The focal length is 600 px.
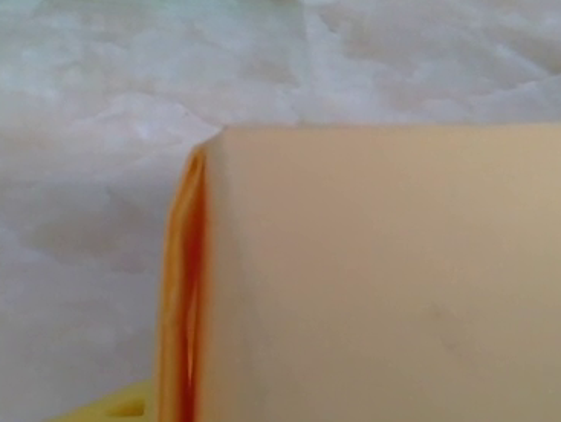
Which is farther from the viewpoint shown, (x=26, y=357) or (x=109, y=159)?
(x=109, y=159)

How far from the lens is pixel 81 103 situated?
0.651 ft

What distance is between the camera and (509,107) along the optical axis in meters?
0.249

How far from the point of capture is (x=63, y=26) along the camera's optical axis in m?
0.223

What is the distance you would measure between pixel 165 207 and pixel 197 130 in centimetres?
3.6

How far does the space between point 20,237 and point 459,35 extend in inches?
8.18

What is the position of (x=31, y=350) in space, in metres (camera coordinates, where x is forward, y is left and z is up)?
(0.141, 0.061, -0.035)

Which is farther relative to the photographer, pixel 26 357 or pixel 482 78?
pixel 482 78

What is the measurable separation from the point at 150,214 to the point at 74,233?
23 mm

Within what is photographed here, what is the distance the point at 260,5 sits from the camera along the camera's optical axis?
26.0cm

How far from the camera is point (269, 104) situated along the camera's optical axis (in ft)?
0.721

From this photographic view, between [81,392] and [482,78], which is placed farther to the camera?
[482,78]

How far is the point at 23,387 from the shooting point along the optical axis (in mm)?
135

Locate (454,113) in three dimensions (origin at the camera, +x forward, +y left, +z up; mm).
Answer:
(239, -65, 37)

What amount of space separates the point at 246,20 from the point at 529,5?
0.482 ft

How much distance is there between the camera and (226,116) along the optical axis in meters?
0.210

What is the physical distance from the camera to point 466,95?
0.248 metres

